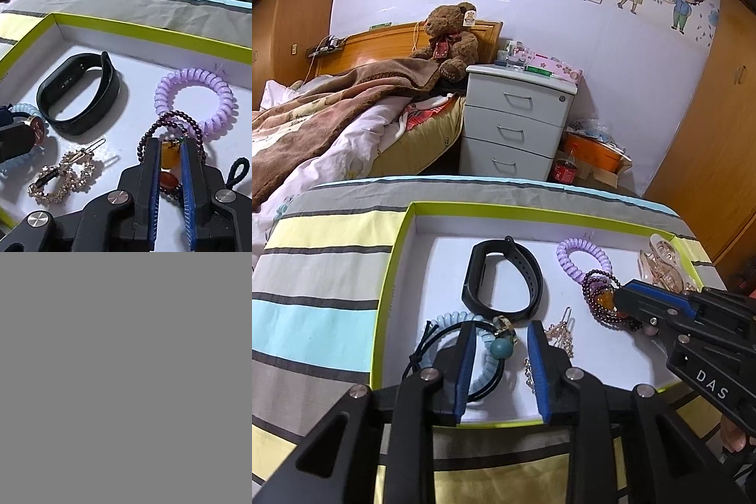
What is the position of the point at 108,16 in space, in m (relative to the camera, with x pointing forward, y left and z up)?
(0.246, 0.020, 0.110)

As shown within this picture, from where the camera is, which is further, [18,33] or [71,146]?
[18,33]

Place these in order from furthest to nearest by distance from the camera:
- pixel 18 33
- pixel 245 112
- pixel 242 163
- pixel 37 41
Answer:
pixel 18 33 → pixel 37 41 → pixel 245 112 → pixel 242 163

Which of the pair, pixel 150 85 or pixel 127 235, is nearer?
pixel 127 235

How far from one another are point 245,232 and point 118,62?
0.551 ft

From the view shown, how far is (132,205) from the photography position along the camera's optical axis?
0.080 meters

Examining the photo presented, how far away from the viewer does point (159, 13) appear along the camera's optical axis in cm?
22.7

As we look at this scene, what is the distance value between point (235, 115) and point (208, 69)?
3.8 cm

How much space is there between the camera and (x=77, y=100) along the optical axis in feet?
0.634

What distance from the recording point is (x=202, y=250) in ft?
0.227

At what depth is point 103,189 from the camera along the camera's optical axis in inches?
5.99

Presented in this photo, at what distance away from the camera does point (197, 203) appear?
76 mm

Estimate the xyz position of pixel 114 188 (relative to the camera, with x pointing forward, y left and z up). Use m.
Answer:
(0.151, 0.007, -0.037)

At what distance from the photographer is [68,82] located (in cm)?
19.4

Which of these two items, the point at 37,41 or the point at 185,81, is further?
the point at 37,41

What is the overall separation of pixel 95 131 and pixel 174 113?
5.6cm

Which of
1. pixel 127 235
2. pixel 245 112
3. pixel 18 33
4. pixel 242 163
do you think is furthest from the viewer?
pixel 18 33

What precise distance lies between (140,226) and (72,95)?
14.2 centimetres

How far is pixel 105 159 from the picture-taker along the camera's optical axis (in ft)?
0.532

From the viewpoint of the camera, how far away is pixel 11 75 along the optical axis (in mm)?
209

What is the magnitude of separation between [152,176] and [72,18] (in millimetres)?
170

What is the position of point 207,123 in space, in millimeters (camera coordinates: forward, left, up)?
(149, -48, 1)
